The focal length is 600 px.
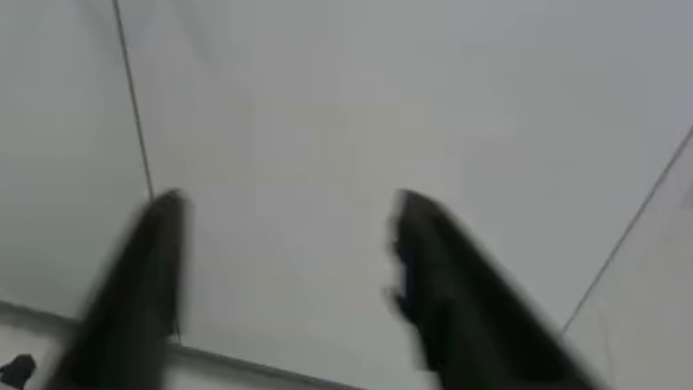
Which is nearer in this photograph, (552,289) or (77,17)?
(77,17)

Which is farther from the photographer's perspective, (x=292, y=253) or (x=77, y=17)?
(x=292, y=253)

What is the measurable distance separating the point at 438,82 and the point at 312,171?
12.9 centimetres

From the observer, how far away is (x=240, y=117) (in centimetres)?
45.7

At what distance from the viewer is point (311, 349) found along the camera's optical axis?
2.241 ft

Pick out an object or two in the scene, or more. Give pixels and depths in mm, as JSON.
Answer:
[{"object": "cabinet doors", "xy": [403, 60], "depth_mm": 400}]

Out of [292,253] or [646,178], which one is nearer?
[646,178]

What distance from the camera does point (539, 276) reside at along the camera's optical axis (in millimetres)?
519

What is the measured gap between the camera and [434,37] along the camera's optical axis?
0.38 meters

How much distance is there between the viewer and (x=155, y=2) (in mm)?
399

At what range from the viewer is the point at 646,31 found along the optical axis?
36.0 cm

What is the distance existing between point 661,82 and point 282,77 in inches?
9.18

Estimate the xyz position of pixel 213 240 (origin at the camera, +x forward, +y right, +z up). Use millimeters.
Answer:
(572, -133, -45)

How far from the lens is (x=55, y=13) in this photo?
418 mm

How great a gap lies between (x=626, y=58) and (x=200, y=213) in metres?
0.36

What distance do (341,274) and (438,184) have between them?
0.498ft

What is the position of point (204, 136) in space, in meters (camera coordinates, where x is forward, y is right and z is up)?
(0.479, -0.118, 0.048)

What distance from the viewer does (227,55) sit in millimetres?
419
